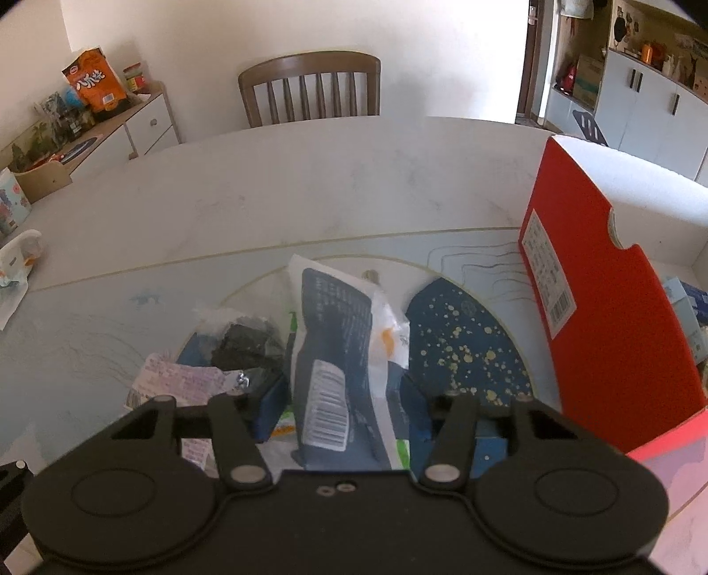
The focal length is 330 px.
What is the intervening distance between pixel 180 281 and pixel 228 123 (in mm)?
1010

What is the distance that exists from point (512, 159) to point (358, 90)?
76.9 cm

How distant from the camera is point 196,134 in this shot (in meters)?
1.019

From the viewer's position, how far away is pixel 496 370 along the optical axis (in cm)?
19.5

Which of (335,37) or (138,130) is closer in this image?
(138,130)

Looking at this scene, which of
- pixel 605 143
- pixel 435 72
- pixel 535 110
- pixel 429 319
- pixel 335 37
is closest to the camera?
pixel 429 319

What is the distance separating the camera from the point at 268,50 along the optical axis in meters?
0.815

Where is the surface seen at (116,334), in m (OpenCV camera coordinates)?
(-0.197, 0.027, 0.233)

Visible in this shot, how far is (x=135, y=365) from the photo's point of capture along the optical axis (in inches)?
8.40

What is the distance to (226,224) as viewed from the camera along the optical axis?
308 millimetres

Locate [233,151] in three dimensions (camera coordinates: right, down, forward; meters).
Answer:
(-0.161, -0.216, 0.417)

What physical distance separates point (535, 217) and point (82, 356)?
0.400 m

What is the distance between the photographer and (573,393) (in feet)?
0.530

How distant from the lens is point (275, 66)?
0.826 metres

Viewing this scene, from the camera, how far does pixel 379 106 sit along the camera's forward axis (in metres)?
0.939

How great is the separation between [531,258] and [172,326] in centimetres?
29.2

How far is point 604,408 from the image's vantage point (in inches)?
4.97

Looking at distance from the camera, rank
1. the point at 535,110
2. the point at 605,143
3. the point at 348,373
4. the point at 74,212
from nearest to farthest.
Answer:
the point at 348,373
the point at 605,143
the point at 74,212
the point at 535,110

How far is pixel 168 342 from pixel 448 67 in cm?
117.4

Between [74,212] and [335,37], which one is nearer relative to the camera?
[74,212]

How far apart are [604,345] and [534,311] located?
8.8cm

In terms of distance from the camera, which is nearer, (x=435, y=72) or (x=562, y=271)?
(x=562, y=271)

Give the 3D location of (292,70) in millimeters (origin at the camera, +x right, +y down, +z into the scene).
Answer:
(-170, -735, 846)
